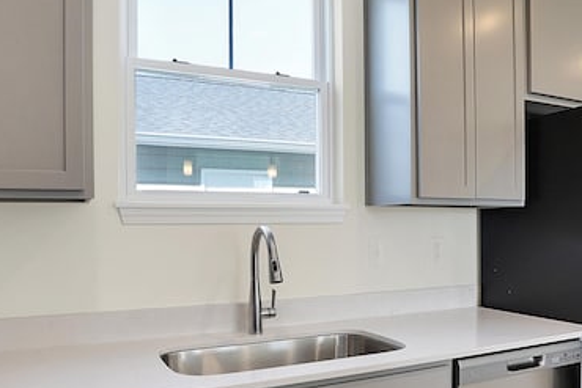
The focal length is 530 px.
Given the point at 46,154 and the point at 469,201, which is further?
the point at 469,201

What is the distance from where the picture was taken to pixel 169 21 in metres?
2.12

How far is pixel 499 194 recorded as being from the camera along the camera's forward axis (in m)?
2.20

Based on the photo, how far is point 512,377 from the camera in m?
1.77

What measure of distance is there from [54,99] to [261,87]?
94 cm

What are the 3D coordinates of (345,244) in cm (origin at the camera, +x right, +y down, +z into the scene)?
(24, 22, 226)

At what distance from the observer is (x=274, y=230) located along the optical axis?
2.13 metres

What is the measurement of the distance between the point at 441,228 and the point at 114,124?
1.54 metres

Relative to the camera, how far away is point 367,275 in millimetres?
2299

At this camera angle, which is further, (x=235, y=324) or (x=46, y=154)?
(x=235, y=324)

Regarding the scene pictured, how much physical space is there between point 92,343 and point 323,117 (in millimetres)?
1304

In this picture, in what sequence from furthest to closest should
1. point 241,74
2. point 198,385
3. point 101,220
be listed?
point 241,74
point 101,220
point 198,385

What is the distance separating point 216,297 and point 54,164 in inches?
31.3

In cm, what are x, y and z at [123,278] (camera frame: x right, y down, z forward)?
(-60, 31, 186)

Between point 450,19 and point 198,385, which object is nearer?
point 198,385

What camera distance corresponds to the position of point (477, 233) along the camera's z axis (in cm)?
263

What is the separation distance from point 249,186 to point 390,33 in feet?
2.77

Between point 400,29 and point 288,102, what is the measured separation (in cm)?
54

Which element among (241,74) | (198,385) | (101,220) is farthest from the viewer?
(241,74)

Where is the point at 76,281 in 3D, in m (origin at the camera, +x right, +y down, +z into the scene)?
(-0.74, 0.30, 1.79)

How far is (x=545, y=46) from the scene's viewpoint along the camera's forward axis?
7.71 feet

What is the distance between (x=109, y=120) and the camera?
1894mm

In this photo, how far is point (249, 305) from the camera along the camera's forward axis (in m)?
1.96
